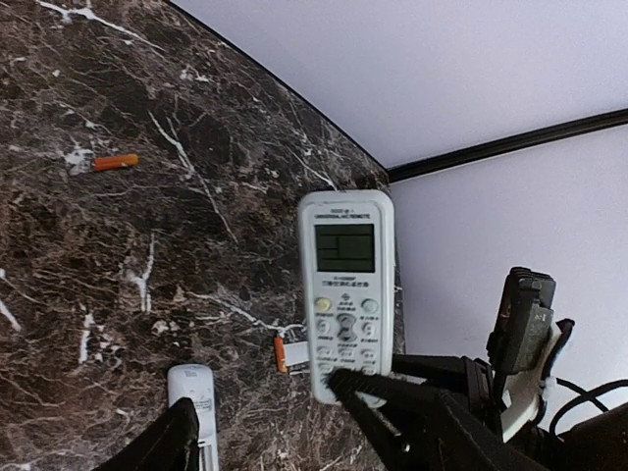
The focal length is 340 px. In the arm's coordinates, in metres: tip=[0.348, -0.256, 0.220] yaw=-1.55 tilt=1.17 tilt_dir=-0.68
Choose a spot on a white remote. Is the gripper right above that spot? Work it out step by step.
White remote: at (345, 226)
Spot straight below the gripper: (83, 367)
Gap right in the image ≈ 0.044 m
Gap up in the image ≈ 0.078 m
Image right, in the arm's axes = (cos(yaw), sin(yaw)) = (cos(-1.55), sin(-1.55)) = (0.021, -1.000)
Image up, in the arm's axes = (-sin(yaw), cos(yaw)) = (1.000, 0.021)
Move = gap right × image right + gap up × image up = 0.044 × (0.021, -1.000) + 0.078 × (1.000, 0.021) = (0.079, -0.042) m
New position = tip + move = (0.348, -0.256) + (0.079, -0.042) = (0.427, -0.298) m
Distance to move = √(0.079² + (-0.042)²) = 0.089 m
Lined up (within 0.02 m)? 0.089 ≥ 0.02, so no
